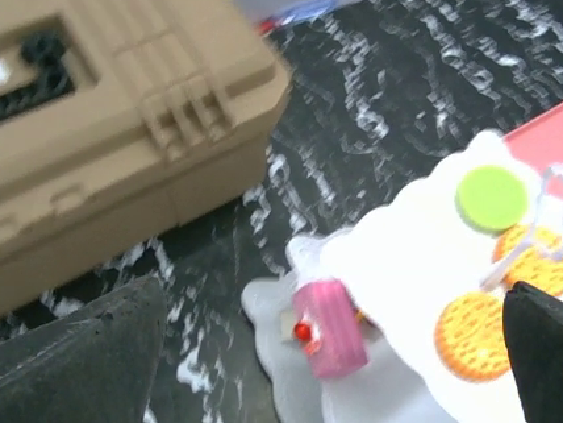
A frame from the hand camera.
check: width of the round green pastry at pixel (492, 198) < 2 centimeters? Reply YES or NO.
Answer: NO
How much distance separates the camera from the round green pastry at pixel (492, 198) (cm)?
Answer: 35.3
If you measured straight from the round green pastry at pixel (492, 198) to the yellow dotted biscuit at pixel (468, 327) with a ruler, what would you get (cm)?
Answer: 8.6
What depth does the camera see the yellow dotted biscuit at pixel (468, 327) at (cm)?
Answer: 31.3
